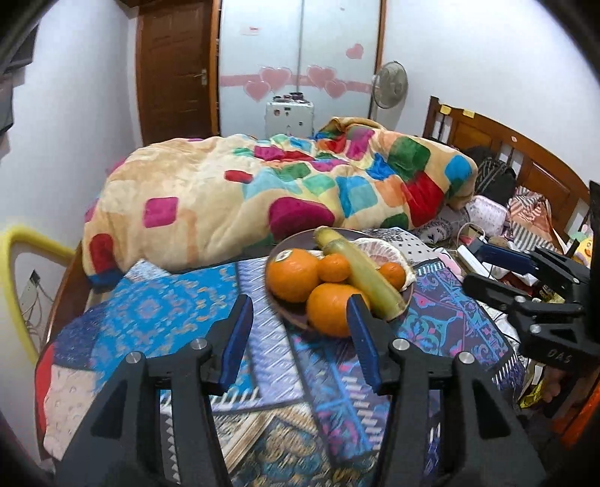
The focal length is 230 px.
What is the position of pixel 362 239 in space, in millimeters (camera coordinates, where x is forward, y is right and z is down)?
(340, 92, -4)

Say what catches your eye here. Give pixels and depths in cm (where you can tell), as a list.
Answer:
- wooden headboard (525, 160)
- yellow padded rail (26, 232)
- dark brown plate (290, 318): 23.5 cm
- colourful blanket (262, 194): 49.0 cm

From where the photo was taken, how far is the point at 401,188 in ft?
2.06

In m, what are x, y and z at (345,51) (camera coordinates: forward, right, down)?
(1.548, 0.408, -1.738)

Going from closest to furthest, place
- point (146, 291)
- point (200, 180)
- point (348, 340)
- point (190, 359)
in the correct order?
point (190, 359) < point (348, 340) < point (146, 291) < point (200, 180)

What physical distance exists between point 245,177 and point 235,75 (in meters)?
1.54

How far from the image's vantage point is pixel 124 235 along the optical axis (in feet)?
1.52

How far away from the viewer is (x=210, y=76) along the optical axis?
55.45 inches

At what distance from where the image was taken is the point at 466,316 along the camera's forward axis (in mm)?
249

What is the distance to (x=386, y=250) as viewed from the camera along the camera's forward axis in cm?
30.6

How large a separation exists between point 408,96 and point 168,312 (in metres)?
2.12

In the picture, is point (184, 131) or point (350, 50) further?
point (184, 131)

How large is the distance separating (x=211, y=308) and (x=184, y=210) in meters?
0.31

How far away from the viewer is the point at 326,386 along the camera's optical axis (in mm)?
191

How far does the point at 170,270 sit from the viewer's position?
0.45 meters

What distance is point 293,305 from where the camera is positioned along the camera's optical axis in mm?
258

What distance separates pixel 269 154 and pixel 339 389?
0.89m

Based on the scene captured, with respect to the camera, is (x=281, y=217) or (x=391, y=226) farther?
(x=391, y=226)
